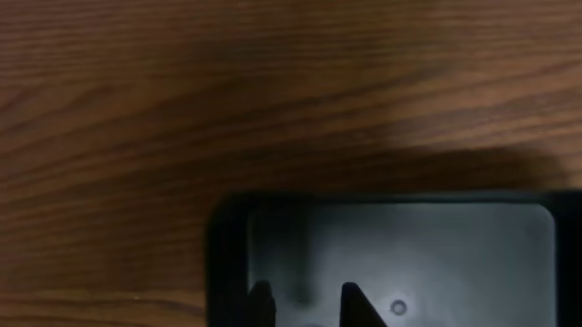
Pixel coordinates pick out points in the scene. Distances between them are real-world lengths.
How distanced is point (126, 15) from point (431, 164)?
0.653 ft

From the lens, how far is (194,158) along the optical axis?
0.229 m

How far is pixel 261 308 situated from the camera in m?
0.082

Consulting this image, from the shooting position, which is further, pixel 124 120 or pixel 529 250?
pixel 124 120

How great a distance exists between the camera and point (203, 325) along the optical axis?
228 millimetres

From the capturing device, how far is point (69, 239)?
0.781 ft

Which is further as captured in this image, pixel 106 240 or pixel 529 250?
pixel 106 240

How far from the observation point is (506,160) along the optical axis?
8.17 inches

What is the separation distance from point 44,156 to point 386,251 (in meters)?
0.211

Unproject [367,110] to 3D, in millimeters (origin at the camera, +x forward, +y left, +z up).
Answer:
(218, -43, 29)

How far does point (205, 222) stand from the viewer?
22.7cm

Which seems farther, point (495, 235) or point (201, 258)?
point (201, 258)

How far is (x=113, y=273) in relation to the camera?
233mm

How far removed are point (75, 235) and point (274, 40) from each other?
165 millimetres

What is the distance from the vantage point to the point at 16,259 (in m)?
0.244

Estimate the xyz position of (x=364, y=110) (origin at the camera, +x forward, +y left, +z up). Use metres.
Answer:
(0.218, -0.041, 0.029)

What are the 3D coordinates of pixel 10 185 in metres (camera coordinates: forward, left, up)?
(0.246, 0.172, -0.014)

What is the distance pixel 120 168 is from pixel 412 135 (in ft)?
0.558

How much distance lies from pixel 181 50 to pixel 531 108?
0.201 meters

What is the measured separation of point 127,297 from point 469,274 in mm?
194

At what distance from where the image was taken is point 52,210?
240mm
